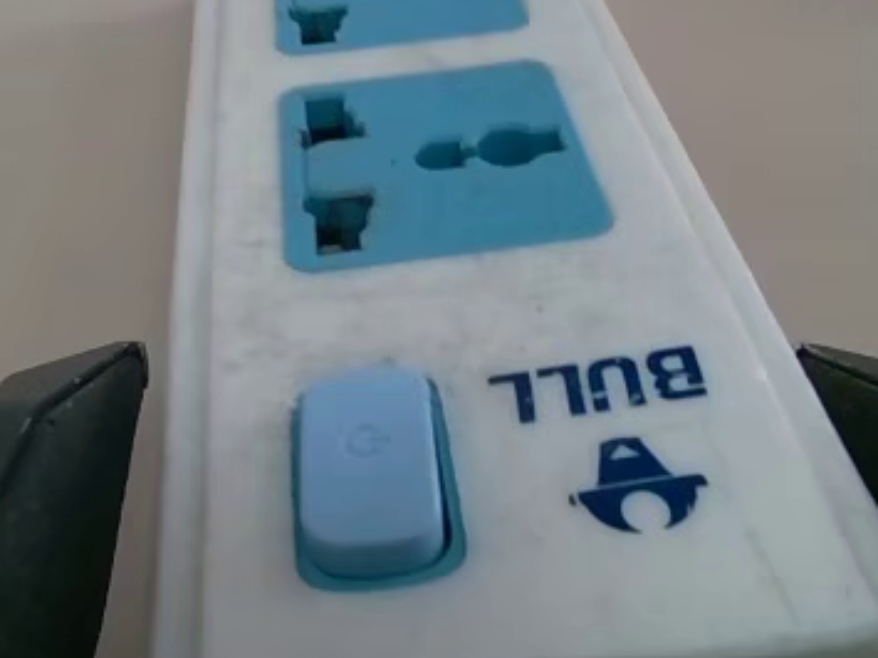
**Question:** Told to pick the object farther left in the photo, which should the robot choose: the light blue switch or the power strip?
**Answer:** The light blue switch

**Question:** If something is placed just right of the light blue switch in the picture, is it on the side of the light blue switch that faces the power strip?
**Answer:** Yes

